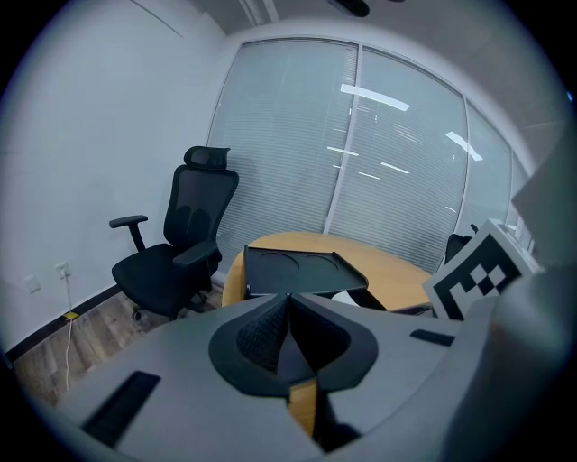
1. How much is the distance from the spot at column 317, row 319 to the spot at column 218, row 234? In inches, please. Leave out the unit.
47.4
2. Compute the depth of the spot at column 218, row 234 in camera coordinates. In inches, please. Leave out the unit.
43.6
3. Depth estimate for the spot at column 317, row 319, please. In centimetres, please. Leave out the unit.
7.3
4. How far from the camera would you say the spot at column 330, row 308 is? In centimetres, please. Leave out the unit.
7.7
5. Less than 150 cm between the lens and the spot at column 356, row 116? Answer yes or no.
Yes
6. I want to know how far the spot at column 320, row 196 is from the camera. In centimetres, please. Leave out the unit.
87.0
